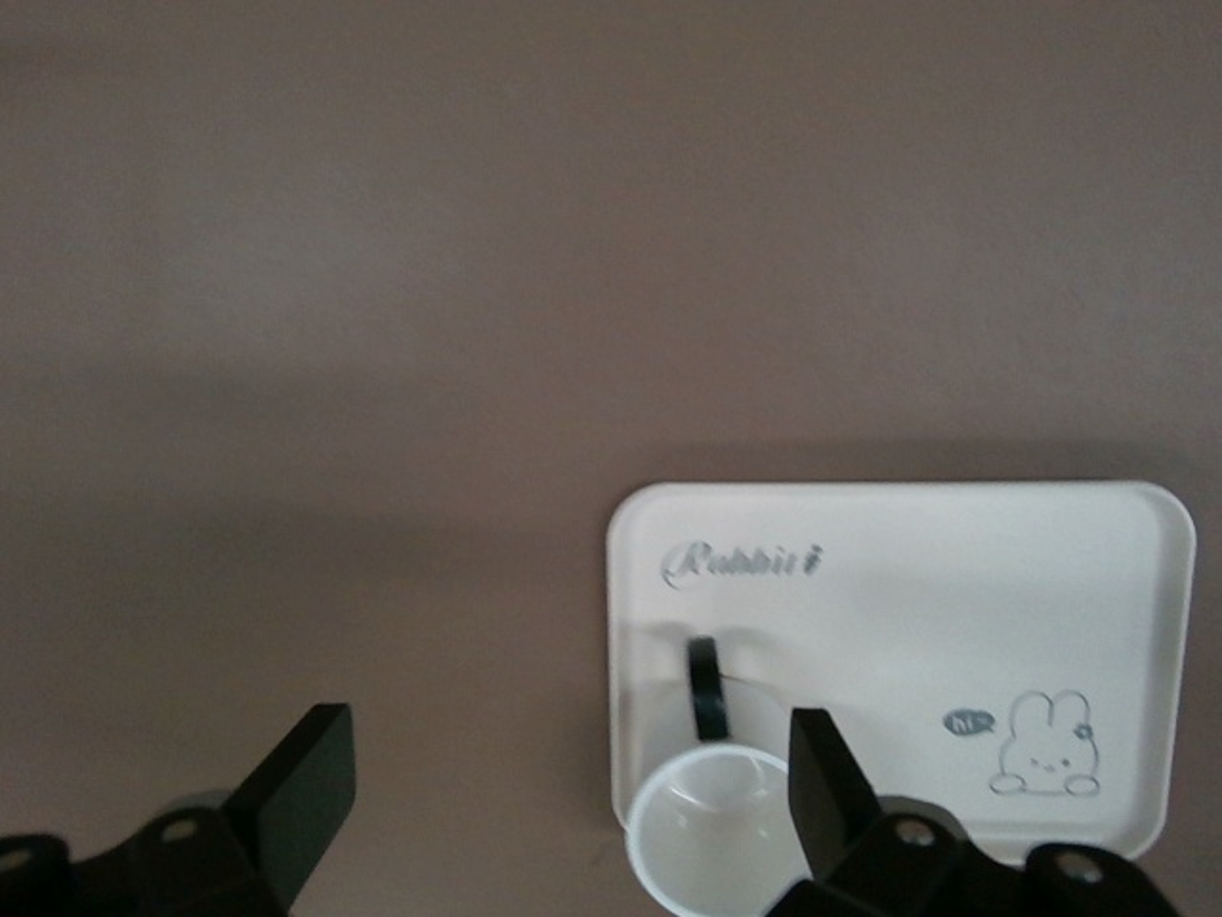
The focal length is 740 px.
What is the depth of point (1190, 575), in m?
0.39
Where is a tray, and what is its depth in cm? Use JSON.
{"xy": [986, 631], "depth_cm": 40.5}
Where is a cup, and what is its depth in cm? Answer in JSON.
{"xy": [715, 851], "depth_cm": 38.6}
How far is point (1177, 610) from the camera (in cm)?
39.7
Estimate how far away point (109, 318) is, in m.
0.41
